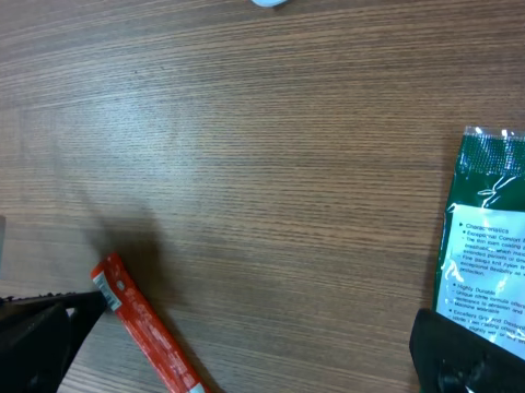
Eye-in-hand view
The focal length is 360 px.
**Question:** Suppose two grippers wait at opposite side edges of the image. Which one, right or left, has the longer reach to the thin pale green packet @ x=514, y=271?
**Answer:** left

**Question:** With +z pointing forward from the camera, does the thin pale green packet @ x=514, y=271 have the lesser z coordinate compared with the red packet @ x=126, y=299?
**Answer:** yes

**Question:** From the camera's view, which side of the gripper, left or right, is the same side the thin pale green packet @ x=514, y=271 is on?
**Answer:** right

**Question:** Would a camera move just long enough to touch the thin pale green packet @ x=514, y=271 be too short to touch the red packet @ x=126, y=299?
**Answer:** yes

